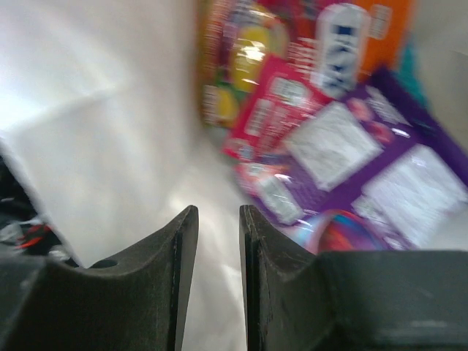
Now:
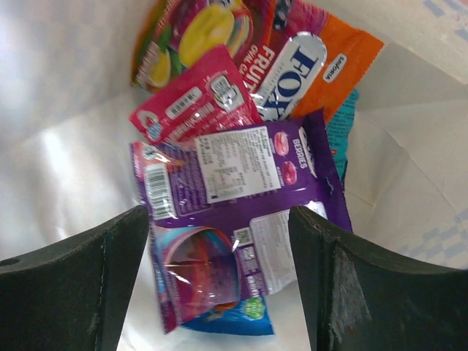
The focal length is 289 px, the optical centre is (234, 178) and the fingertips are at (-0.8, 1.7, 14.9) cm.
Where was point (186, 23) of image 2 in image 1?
[230, 53]
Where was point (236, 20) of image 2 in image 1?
[270, 30]
